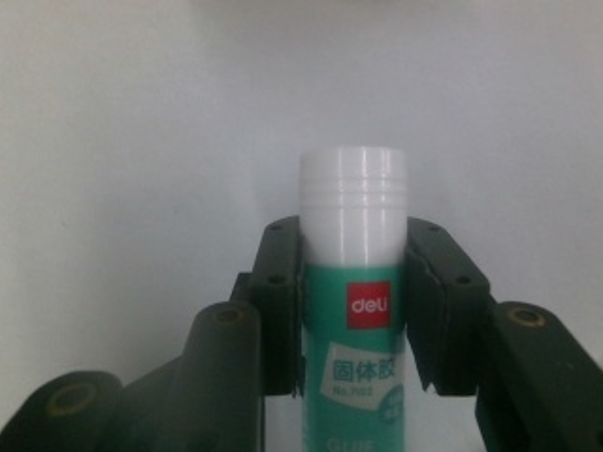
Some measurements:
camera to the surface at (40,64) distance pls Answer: 5.8 in.
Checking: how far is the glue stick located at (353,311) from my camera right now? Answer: 3.1 in.
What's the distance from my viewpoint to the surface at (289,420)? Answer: 4.7 in.
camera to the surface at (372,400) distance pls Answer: 3.1 in.
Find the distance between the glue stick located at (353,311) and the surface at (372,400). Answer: 0.7 in.
